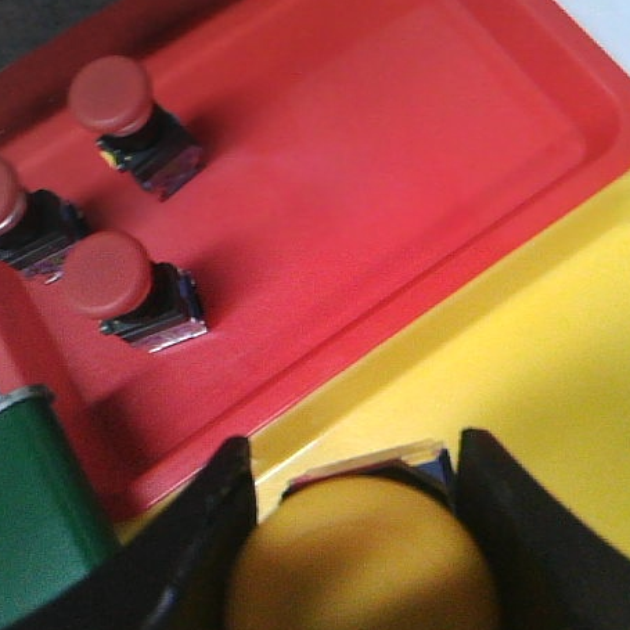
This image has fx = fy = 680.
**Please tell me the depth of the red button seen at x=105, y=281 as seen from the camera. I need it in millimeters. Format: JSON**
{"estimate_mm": 279}

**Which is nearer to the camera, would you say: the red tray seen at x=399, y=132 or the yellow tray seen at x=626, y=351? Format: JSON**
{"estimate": "yellow tray"}

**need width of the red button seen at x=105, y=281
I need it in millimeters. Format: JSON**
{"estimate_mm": 36}

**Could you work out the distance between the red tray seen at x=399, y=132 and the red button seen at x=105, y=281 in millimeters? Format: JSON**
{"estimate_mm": 175}

